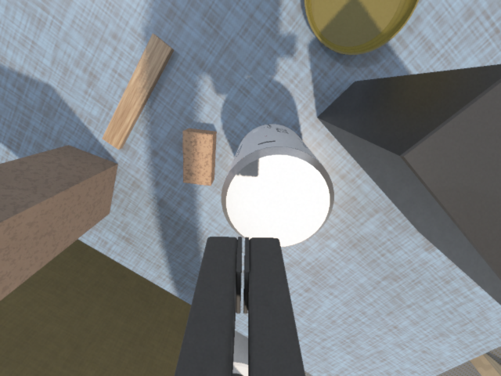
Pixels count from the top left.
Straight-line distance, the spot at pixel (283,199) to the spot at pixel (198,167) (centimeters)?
12.0 cm

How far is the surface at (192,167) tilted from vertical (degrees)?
90 degrees

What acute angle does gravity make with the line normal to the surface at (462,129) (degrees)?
0 degrees

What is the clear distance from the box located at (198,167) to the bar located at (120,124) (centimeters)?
4.8 cm

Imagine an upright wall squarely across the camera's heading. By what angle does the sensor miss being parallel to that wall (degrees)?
67 degrees

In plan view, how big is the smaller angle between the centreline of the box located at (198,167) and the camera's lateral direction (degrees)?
84 degrees

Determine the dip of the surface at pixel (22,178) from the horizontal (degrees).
90 degrees

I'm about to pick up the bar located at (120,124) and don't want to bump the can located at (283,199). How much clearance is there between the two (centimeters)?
10.0 cm

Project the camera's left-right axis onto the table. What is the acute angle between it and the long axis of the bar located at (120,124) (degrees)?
52 degrees

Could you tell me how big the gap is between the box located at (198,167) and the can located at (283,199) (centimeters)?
2.4 cm

